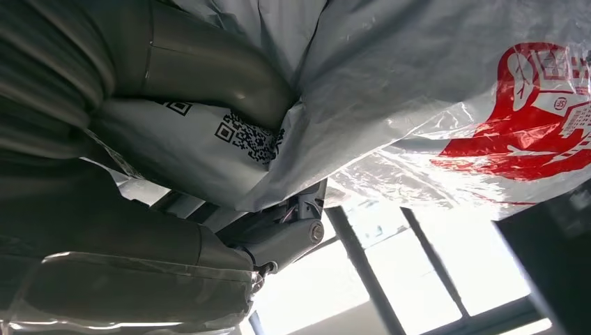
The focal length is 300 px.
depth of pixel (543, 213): 31 centimetres
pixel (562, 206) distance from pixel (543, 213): 2 centimetres
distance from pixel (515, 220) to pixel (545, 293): 8 centimetres
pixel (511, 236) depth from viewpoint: 32 centimetres
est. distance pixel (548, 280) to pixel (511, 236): 5 centimetres
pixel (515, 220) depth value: 32 centimetres
